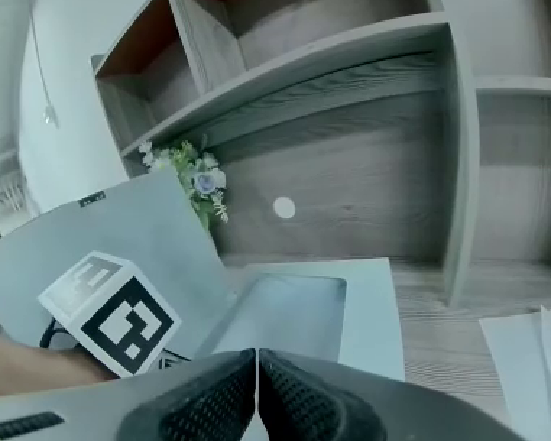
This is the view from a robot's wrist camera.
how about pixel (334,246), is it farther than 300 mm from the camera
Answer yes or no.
Yes.
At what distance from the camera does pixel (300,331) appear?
26.9 cm.
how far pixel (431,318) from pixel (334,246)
23.3 cm.
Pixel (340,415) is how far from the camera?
5.0 cm.
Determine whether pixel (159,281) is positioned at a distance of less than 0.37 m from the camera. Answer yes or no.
Yes.
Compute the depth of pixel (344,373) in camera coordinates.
7.5 cm.
